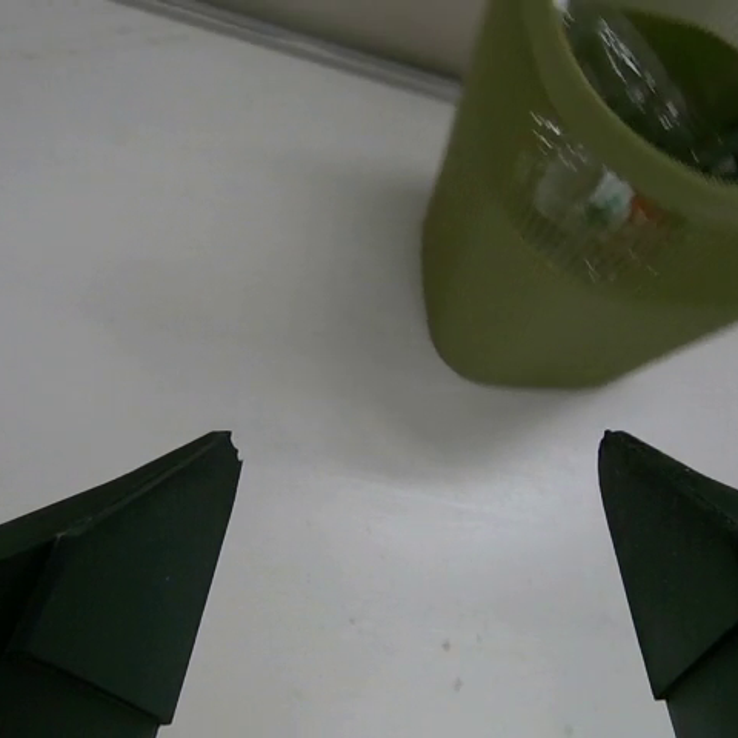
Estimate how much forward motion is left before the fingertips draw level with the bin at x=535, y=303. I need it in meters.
0.179 meters

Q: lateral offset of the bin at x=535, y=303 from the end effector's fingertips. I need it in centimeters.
6.4 centimeters to the right

